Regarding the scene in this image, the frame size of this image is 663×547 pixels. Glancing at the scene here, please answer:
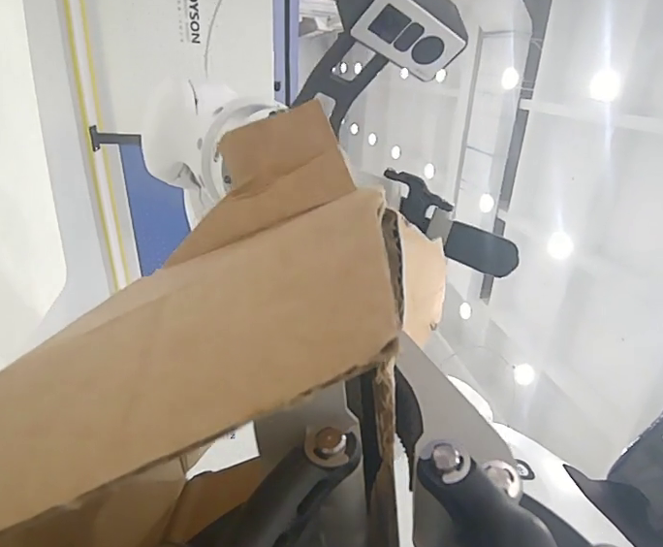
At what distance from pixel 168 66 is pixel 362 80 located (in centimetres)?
298.8

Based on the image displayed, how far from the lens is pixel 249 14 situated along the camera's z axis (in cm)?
285.5

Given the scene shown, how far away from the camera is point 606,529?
0.395 m

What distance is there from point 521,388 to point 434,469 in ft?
19.400

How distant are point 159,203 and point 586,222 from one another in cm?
408.0

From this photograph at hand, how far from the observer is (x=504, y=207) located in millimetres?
5750

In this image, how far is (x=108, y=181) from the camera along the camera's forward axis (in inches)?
127.09

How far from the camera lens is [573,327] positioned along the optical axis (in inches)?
189.11

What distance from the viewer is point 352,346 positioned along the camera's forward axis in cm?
7.0

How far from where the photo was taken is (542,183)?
17.173ft

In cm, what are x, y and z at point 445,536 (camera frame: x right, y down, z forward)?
(2.0, 4.8, 7.7)

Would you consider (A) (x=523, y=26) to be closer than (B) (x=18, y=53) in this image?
No

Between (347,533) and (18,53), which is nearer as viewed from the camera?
(347,533)

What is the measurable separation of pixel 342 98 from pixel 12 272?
0.482 metres

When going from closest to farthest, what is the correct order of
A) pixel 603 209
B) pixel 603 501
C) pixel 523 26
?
pixel 603 501
pixel 603 209
pixel 523 26

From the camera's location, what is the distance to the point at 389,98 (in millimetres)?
7466

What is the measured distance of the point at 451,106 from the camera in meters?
6.433

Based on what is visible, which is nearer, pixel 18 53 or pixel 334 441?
pixel 334 441

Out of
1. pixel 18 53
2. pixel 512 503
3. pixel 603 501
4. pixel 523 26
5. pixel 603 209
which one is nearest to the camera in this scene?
pixel 512 503

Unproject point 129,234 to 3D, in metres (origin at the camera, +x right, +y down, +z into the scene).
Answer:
(-1.362, -0.256, 3.366)

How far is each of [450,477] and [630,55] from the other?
5498 millimetres

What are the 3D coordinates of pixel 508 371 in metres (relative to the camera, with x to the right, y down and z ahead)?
(2.247, 1.236, 5.615)

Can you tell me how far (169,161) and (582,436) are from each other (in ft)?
17.845
